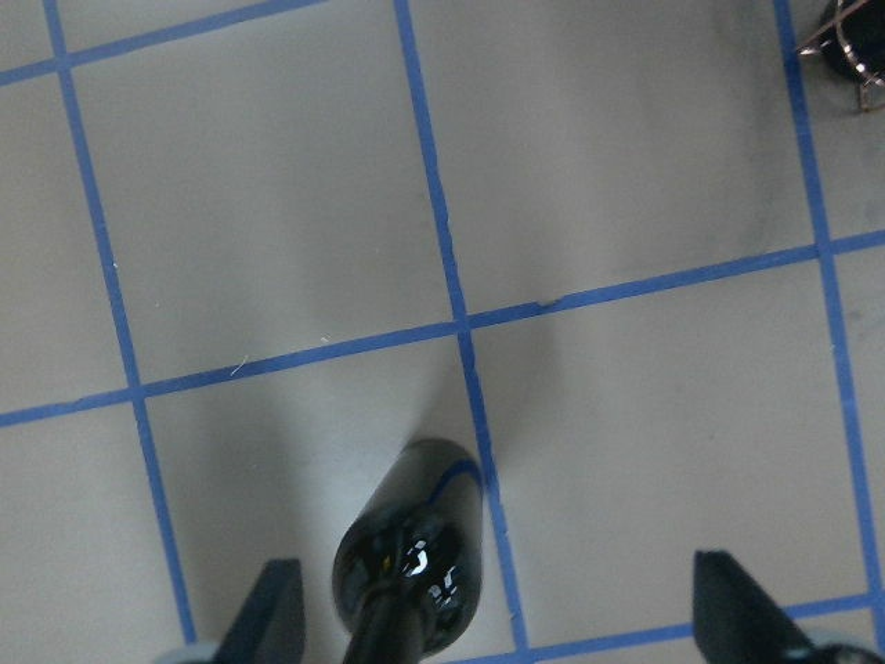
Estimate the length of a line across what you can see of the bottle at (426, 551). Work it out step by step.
Physical span ~ 6.7 cm
Edges: (338, 551), (479, 551)
Span in pixels = 479 - 338 = 141 px
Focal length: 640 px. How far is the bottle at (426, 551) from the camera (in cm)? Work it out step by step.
Distance from the camera = focal length * physical span / span in pixels = 640 * 6.7 / 141 = 30.4 cm
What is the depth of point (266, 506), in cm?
46.0
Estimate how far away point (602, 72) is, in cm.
42.1
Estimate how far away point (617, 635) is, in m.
0.448
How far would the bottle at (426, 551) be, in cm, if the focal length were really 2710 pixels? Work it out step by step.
Distance from the camera = focal length * physical span / span in pixels = 2710 * 6.7 / 141 = 128.8 cm
